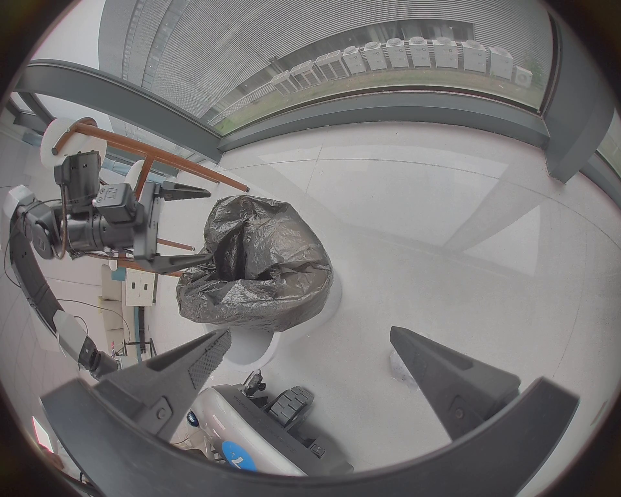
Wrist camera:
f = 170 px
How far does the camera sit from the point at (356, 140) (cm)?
41.2
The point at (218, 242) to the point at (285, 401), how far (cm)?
37.8
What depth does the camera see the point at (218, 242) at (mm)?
207
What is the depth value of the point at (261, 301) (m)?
0.165
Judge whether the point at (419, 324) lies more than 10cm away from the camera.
Yes.
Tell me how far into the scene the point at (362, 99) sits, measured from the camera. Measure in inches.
14.3
